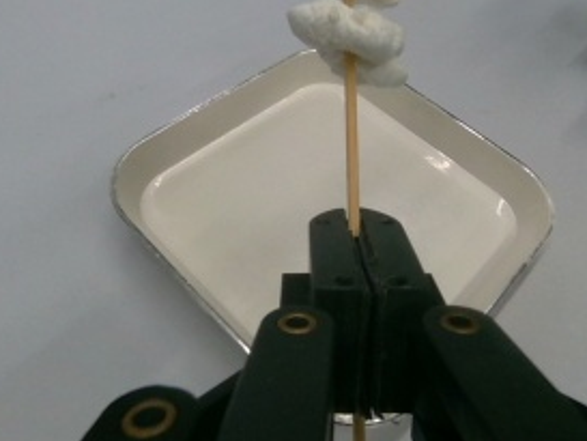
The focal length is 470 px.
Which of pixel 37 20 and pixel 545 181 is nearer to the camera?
pixel 545 181

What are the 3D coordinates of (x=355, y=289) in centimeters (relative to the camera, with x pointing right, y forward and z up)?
(1.0, 7.6, -1.1)

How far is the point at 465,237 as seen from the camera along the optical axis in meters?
0.208

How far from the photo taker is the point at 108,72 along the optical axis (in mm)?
249

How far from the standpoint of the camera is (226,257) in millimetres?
192

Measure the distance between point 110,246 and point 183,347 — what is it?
0.176 feet

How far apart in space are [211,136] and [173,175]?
1.06 inches

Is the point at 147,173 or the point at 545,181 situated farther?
the point at 545,181

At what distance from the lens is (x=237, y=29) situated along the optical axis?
11.03 inches

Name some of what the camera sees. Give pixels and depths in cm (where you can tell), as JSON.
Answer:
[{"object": "skewer", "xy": [349, 125]}, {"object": "tray", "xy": [170, 143], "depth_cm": 20.8}]

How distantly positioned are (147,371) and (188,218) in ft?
0.212

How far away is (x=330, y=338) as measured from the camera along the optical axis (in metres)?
0.065

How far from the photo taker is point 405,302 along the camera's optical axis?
7.4 centimetres

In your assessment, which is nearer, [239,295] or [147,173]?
[239,295]

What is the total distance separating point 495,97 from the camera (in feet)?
0.879

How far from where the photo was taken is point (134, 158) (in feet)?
0.647

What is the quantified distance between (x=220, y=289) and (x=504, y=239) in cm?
12.8

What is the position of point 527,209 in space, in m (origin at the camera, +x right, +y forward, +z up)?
(0.108, 0.211, 0.005)
